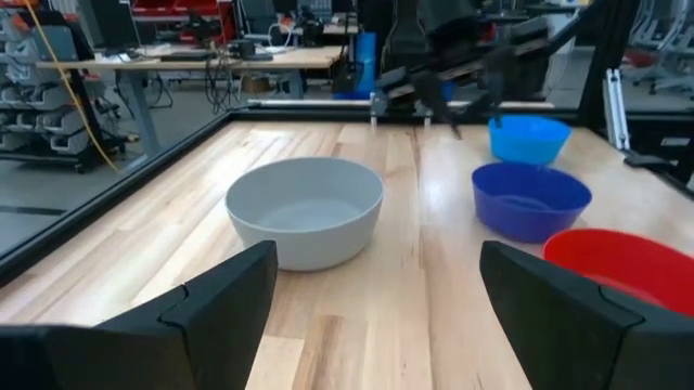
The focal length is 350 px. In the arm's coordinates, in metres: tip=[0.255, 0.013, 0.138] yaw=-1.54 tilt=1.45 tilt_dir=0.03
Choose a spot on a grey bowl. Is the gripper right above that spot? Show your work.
Grey bowl: pixel (306, 208)
Where the gripper would land: below the picture
Offset right in the picture ≈ -0.066 m
Offset up in the picture ≈ 0.287 m
Picture right, in the arm's axes = (cos(yaw), sin(yaw)) = (cos(-1.54), sin(-1.54)) = (0.031, -1.000)
Picture up, in the arm's axes = (-sin(yaw), cos(yaw)) = (1.000, 0.031)
Move = offset right · picture right + offset up · picture up = -0.066 · (0.031, -1.000) + 0.287 · (1.000, 0.031) = (0.285, 0.075) m
Target = tip + move = (0.255, 0.013) + (0.285, 0.075) = (0.540, 0.088) m
Length of the move = √(0.285² + 0.075²) = 0.295 m
Lined up (within 0.02 m)? 0.295 ≥ 0.02, so no
